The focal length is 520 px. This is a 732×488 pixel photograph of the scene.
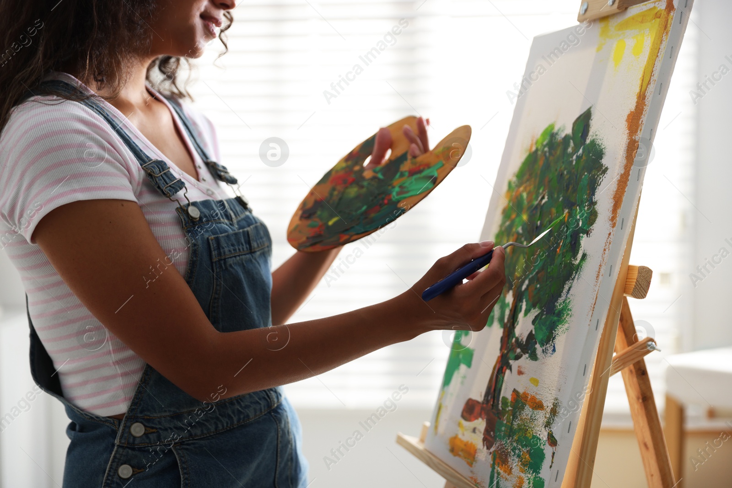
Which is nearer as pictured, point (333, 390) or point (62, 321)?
point (62, 321)

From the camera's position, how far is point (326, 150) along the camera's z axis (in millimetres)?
1726

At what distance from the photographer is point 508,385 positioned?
81 cm

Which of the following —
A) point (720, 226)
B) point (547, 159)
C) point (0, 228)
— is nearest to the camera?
point (0, 228)

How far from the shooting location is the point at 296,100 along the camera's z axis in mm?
1729

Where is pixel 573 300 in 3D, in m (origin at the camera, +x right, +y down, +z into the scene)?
(0.28, 0.08, 0.70)

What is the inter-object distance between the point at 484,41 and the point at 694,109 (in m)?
0.72

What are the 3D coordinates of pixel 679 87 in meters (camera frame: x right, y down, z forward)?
(1.01, -0.50, 1.66)

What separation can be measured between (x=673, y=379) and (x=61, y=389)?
1.57 m

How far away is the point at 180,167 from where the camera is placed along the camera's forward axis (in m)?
0.86

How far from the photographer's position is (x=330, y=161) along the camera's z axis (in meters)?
1.73

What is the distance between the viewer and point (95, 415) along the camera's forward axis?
2.42 ft

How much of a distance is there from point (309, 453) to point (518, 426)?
4.26 feet

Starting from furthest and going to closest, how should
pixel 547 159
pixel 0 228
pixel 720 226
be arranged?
pixel 720 226
pixel 547 159
pixel 0 228

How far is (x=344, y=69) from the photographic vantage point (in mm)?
1680

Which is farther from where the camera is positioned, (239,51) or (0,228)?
(239,51)

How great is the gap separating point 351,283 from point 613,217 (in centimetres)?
117

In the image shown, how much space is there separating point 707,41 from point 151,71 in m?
1.68

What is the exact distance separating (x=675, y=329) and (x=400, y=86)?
4.02ft

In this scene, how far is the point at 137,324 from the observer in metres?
0.61

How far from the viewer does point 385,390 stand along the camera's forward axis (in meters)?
1.78

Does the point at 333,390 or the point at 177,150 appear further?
the point at 333,390

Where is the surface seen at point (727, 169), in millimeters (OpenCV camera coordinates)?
(1175, -243, 1677)
